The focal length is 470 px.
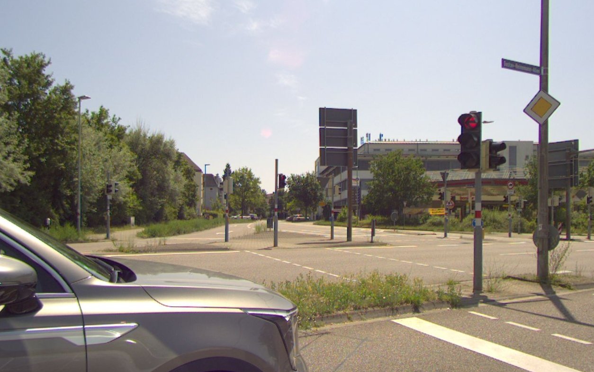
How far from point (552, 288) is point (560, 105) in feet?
13.5

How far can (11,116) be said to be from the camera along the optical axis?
20.8m

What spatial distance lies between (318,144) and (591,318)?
1825 centimetres

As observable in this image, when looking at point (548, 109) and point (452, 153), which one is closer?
point (452, 153)

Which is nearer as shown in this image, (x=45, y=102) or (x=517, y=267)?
(x=517, y=267)

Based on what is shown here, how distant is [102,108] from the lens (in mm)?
34945

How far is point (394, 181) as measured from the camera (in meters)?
59.7

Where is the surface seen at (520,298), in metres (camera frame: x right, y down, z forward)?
(3.94, 1.93, 8.71)

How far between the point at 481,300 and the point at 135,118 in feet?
133

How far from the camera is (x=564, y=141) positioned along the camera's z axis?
115ft

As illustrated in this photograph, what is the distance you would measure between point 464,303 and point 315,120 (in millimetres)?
17584

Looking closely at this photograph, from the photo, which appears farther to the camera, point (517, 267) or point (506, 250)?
point (506, 250)

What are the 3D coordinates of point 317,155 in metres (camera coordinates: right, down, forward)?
(1.00, -1.49, 24.83)

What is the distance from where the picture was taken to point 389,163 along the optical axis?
58.9m

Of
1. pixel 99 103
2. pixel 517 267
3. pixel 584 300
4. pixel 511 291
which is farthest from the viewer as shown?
pixel 99 103

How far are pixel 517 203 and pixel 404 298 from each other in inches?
1746

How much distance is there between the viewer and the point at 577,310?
25.6 feet

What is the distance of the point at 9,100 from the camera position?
24.8m

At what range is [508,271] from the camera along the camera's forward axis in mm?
11870

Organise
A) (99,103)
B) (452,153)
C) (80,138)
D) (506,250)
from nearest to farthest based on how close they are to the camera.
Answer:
(452,153), (506,250), (80,138), (99,103)

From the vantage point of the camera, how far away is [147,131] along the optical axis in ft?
140

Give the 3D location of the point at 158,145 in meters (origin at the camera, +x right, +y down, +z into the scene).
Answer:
(-12.93, -3.59, 42.47)

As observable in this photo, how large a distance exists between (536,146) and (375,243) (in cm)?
2134
